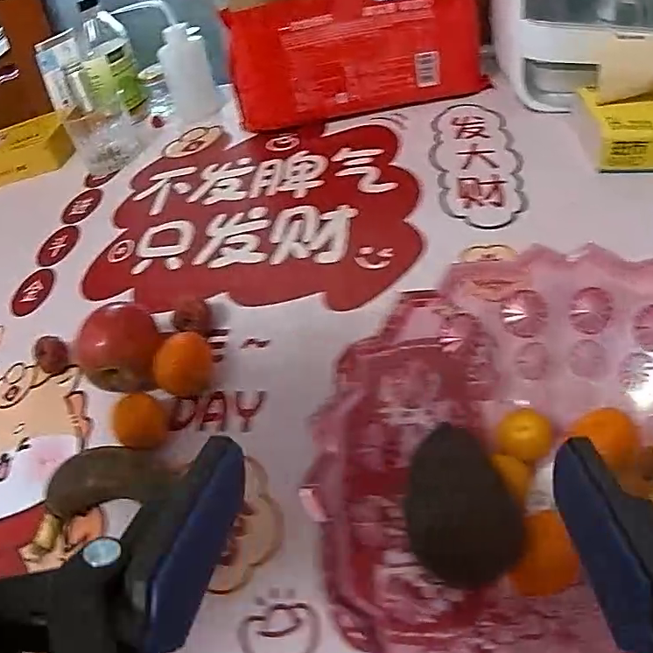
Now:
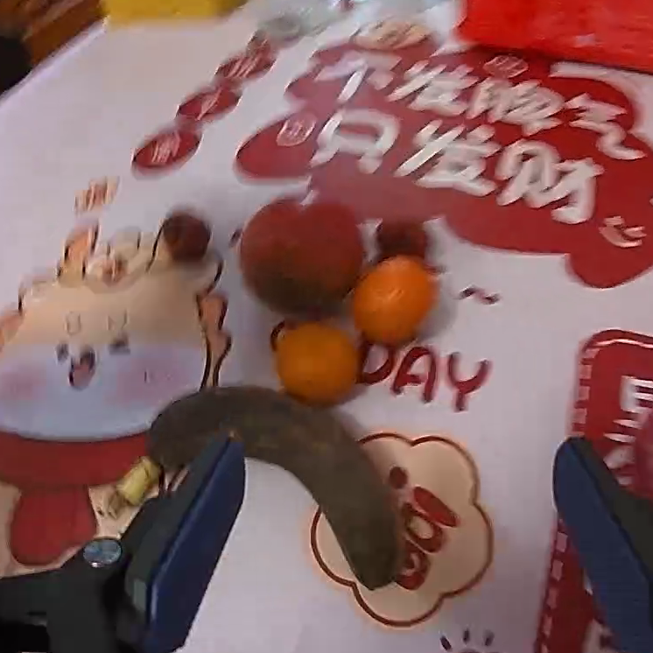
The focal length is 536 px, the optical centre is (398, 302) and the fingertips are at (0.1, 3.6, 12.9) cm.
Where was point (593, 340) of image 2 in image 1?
[347, 353]
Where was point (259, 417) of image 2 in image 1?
[106, 467]
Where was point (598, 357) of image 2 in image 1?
[351, 365]
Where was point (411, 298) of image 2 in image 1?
[186, 360]
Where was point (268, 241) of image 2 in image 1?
[89, 345]
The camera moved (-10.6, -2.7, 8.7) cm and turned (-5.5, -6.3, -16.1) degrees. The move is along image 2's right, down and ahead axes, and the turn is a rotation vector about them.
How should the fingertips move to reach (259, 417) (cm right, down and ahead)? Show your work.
Match in image 1: (106, 467)
Lens distortion: too large to triangulate
Estimated depth ≈ 22.4 cm
Right of the camera ≈ -6.0 cm
Down from the camera ≈ 5.0 cm
Offset = (right, down, depth) - fingertips = (-6.0, 5.0, 22.4) - (0.1, 3.6, 12.9) = (-6.1, 1.4, 9.5) cm
Between the fingers? no
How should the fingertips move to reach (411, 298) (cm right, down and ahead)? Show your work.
Match in image 1: (186, 360)
Lens distortion: too large to triangulate
Estimated depth ≈ 25.4 cm
Right of the camera = (x - centre x) × depth / focal length = (411 - 398) × 25.4 / 536 = 0.6 cm
Down from the camera = (y - centre y) × depth / focal length = (298 - 302) × 25.4 / 536 = -0.2 cm
Offset = (right, down, depth) - fingertips = (0.6, -0.2, 25.4) - (0.1, 3.6, 12.9) = (0.5, -3.8, 12.5) cm
Between the fingers? no
